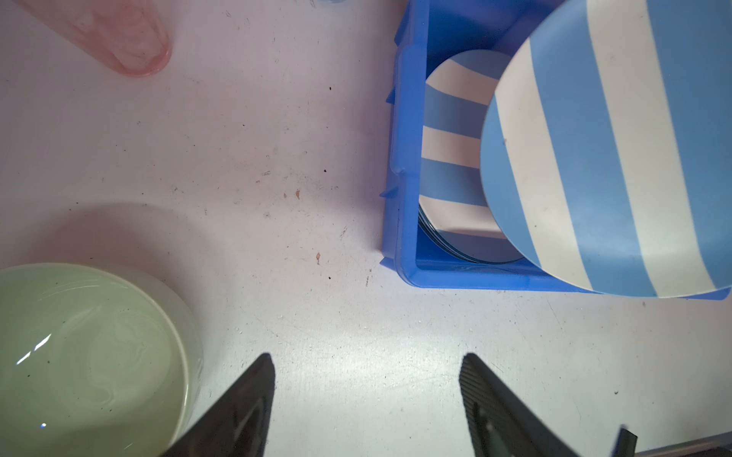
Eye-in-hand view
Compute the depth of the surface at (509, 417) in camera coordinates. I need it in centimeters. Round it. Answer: 6 cm
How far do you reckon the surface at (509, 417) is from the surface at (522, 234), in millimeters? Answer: 168 mm
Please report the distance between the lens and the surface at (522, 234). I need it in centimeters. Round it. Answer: 20 cm
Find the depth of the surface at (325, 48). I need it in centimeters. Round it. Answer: 27 cm
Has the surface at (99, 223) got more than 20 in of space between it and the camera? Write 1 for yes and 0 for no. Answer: 0
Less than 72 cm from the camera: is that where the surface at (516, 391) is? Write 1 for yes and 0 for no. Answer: 1
